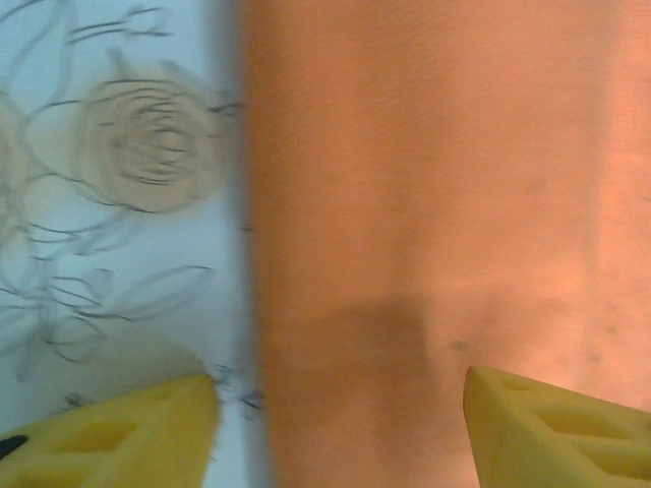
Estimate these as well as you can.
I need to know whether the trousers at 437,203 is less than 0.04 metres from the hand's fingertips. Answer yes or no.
No

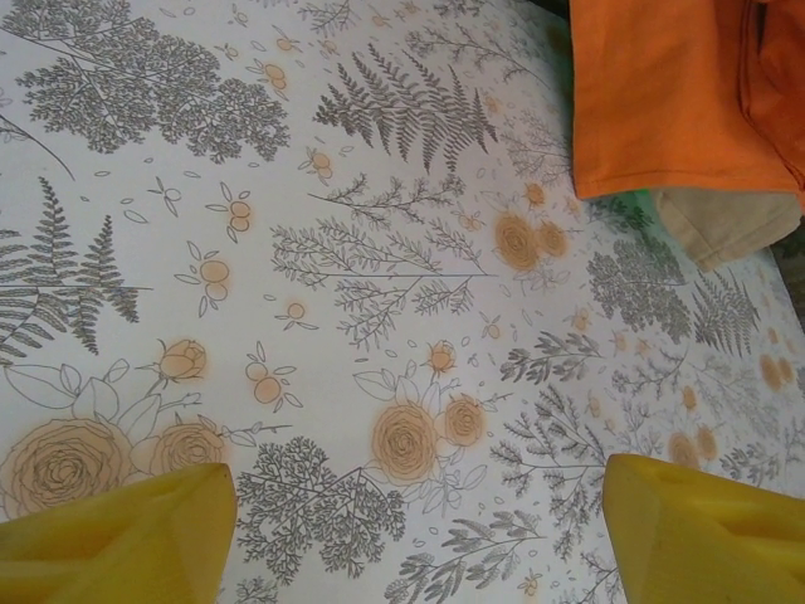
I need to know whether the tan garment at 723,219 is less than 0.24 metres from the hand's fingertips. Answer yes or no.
No

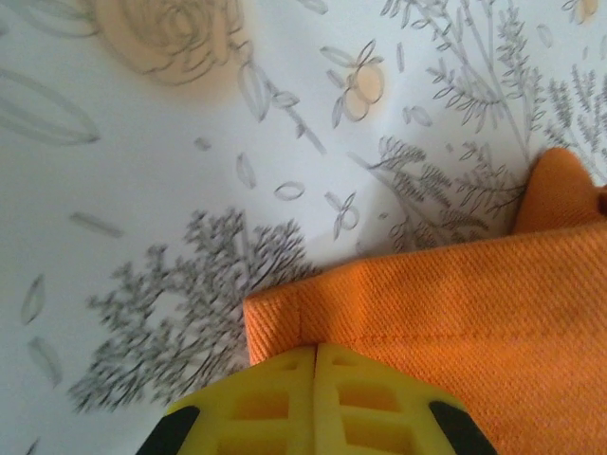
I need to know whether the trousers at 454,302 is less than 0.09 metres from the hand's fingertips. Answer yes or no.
Yes

